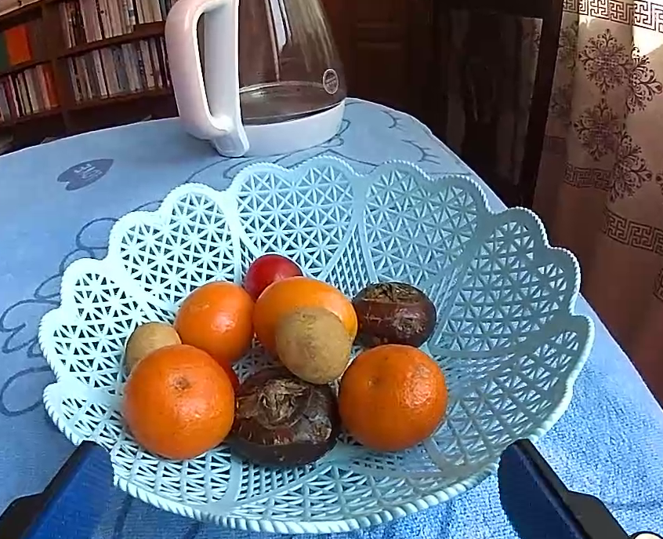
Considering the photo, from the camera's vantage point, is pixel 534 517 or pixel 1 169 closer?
pixel 534 517

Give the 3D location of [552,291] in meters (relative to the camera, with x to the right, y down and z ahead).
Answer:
(0.091, 0.008, 0.183)

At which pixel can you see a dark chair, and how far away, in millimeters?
(494, 72), 1154 millimeters

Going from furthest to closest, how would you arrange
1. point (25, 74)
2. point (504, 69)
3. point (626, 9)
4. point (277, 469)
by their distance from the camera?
point (25, 74)
point (504, 69)
point (626, 9)
point (277, 469)

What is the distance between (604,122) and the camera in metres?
0.919

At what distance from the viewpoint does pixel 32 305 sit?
262mm

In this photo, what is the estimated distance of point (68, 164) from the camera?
477 mm

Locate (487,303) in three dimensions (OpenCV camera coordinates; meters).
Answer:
(0.073, 0.015, 0.216)

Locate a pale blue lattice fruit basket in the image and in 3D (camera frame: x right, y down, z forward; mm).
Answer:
[494, 284], at (77, 6, 219)

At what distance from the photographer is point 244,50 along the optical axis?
0.403 m

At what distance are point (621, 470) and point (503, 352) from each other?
71mm

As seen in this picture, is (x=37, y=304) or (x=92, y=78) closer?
(x=37, y=304)

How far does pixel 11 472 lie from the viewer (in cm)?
16.2

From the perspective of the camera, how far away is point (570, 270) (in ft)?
0.581

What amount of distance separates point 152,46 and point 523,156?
149.1cm

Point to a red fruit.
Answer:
(271, 272)

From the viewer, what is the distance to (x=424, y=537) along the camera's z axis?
0.463ft

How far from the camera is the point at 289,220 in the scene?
0.273 meters

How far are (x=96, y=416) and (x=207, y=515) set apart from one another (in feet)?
0.216

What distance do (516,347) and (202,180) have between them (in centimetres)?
28.9
